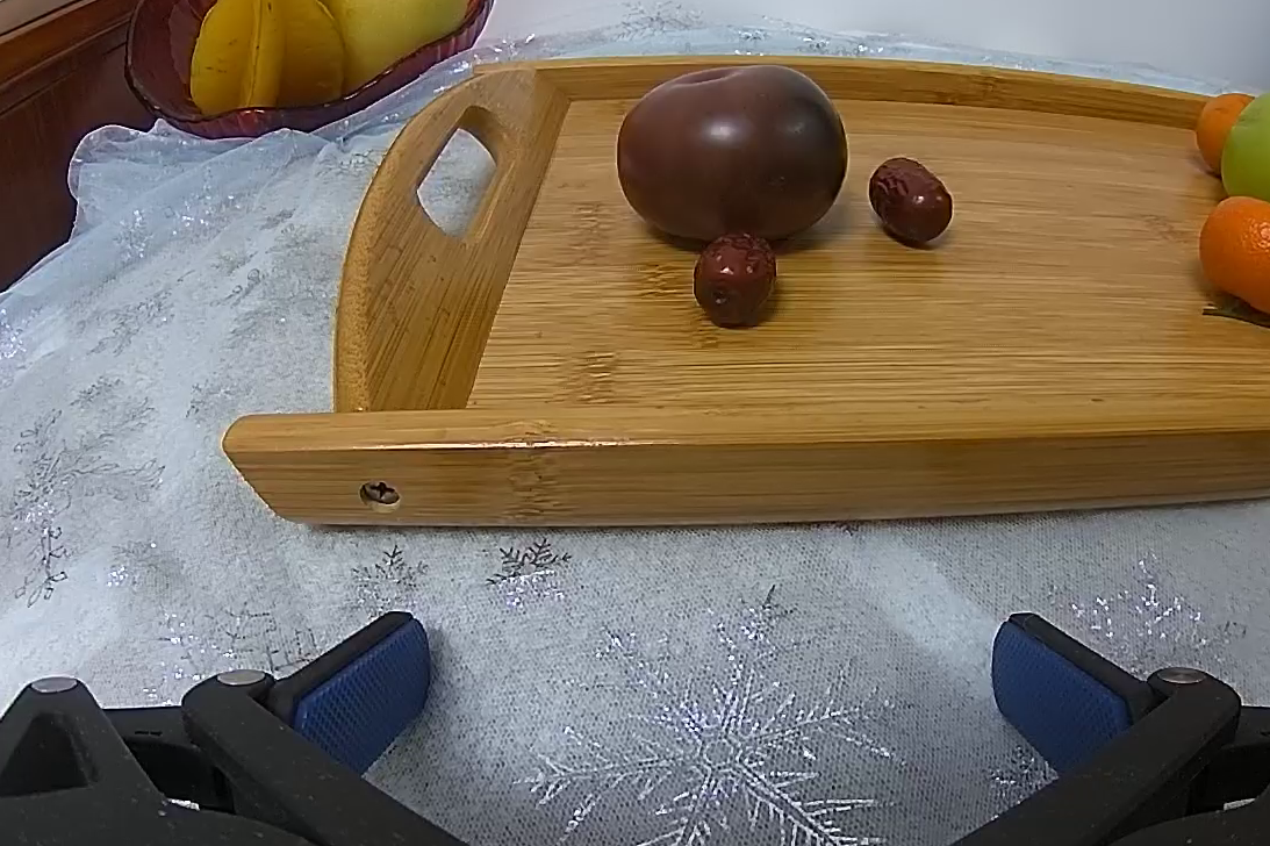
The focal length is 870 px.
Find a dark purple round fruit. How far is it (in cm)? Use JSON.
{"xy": [723, 148], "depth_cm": 22.3}
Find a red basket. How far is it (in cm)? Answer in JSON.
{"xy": [162, 37], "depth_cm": 38.6}
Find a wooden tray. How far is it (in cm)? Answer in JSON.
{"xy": [536, 368], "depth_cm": 20.2}
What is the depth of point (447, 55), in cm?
39.6
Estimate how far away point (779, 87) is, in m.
0.230
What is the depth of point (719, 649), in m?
0.154
